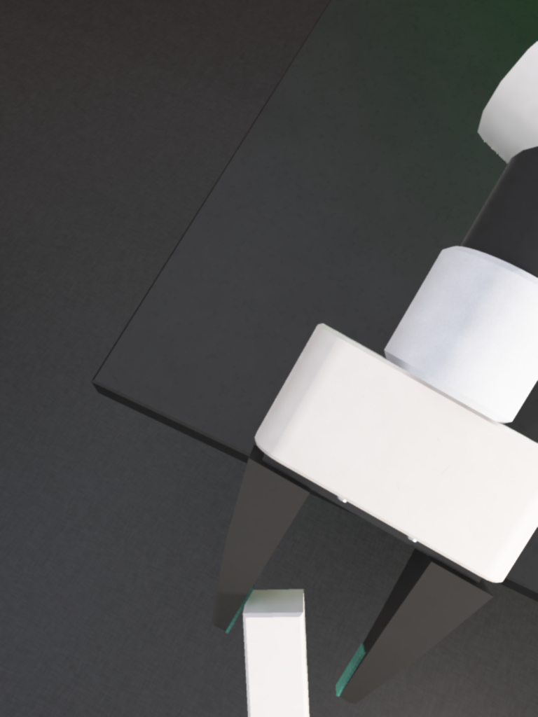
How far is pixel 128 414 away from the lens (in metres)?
1.269

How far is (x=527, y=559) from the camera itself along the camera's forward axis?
0.448m

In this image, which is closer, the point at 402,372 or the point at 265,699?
the point at 402,372

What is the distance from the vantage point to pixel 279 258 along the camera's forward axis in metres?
0.537

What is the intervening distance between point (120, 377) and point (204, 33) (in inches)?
57.73

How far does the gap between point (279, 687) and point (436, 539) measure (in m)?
0.098

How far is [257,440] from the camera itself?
276 mm

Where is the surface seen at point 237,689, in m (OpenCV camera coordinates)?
(-0.053, 0.563, 1.086)

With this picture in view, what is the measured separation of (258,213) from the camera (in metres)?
0.554

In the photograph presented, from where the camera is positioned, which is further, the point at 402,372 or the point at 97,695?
the point at 97,695

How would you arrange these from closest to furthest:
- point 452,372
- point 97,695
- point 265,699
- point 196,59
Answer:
point 452,372 → point 265,699 → point 97,695 → point 196,59

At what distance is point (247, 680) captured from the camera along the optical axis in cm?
28.5

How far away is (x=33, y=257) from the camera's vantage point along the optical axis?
1.401m

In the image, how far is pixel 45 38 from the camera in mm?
1652

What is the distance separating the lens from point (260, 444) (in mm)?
273

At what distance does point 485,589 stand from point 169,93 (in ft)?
5.108

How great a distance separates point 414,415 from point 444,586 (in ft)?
0.254

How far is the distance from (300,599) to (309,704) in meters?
0.919

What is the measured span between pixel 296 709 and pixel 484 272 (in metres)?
0.206

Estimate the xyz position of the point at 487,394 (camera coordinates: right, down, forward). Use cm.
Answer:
(8.6, 1.4, 25.1)

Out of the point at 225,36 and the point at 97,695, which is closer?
the point at 97,695

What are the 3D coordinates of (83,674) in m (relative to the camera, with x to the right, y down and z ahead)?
(-0.317, 0.539, 1.089)

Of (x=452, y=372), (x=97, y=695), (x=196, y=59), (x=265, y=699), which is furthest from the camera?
(x=196, y=59)
